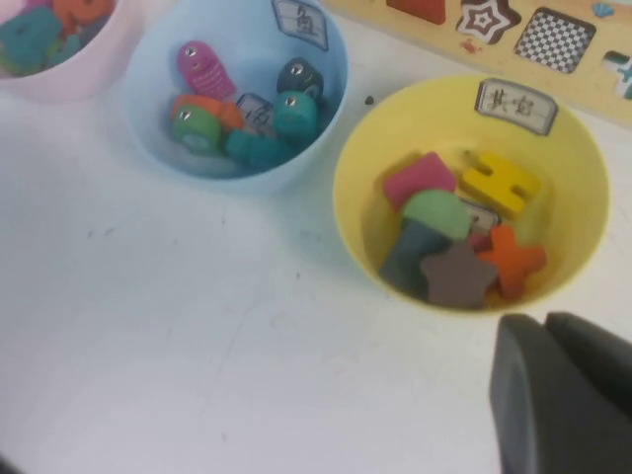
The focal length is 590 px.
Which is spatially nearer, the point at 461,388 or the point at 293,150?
the point at 461,388

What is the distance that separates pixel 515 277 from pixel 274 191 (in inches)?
5.20

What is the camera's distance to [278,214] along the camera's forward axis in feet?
1.077

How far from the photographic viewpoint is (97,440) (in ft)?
1.010

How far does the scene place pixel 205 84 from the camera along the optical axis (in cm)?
33.5

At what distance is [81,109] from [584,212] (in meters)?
0.295

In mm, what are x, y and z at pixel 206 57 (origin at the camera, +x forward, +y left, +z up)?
(326, 55, 101)

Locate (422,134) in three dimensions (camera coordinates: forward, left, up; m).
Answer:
(0.310, -0.059, 0.057)

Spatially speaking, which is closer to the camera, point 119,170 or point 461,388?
point 461,388

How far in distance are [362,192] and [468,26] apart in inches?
4.51

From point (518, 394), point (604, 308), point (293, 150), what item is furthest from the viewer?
point (293, 150)

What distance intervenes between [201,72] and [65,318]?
0.155 meters

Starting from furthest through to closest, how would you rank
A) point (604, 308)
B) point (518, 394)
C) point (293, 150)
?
point (293, 150)
point (604, 308)
point (518, 394)

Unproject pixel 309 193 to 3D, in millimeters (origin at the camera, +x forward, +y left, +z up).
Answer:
(328, -1, 28)

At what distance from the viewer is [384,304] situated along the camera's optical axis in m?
0.301

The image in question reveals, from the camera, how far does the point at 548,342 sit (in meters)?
0.100

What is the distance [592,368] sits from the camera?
9.1 cm

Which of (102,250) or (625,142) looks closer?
(625,142)

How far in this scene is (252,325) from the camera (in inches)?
12.30

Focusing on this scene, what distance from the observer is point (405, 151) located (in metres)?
0.315

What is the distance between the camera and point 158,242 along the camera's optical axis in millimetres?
337

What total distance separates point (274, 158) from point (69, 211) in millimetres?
132

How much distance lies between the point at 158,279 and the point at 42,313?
6.9cm
